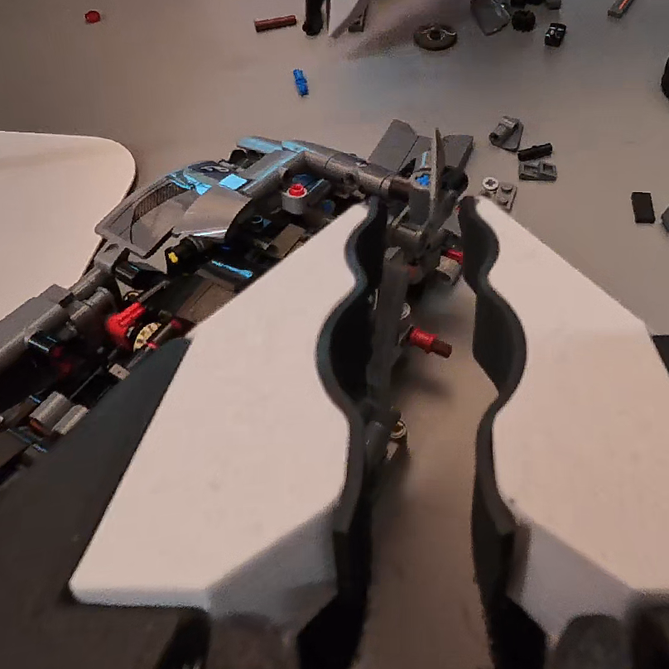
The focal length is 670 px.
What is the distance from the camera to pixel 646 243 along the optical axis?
26.3 centimetres

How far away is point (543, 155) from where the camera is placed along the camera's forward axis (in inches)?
11.60

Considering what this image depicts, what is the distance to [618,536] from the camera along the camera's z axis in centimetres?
6.6

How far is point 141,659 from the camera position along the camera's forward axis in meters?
0.063

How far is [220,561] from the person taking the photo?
7.0cm
